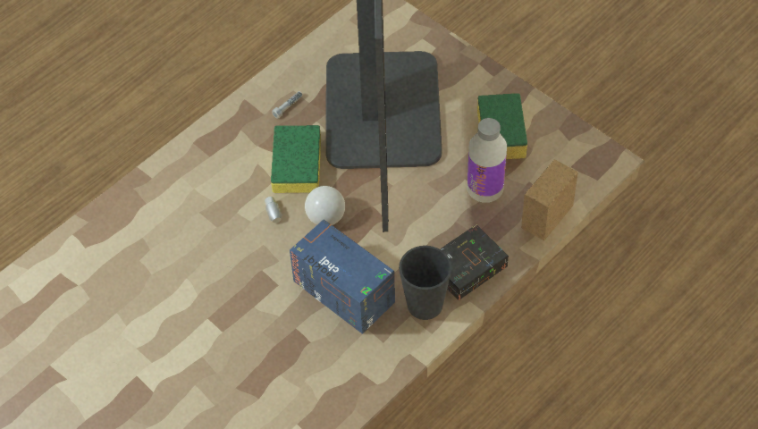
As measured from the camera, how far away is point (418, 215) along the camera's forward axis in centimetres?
204.0

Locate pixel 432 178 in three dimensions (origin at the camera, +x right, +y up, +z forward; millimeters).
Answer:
(77, 52, 2078)

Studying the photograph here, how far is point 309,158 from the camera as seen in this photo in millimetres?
2068

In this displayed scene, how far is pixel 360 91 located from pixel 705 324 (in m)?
0.865

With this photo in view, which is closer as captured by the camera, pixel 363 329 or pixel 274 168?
pixel 363 329

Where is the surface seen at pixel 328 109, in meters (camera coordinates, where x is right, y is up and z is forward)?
(-0.075, 0.157, 2.146)

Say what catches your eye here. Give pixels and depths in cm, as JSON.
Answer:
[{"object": "sponge", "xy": [508, 120], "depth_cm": 209.2}, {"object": "bolt", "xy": [286, 105], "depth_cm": 215.0}]

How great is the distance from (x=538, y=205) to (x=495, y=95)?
9.31 inches

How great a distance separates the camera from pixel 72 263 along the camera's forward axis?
2007 millimetres

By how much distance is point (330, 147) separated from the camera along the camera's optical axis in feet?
6.902

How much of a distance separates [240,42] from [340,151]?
102.5 centimetres

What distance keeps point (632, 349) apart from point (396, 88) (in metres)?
0.748

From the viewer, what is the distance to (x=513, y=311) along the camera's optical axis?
265.0 cm

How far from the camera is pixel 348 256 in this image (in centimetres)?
190.7

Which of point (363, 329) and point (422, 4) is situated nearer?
point (363, 329)

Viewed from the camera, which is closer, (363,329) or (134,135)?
(363,329)

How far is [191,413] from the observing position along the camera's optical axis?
1.865m

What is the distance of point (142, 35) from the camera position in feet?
10.089
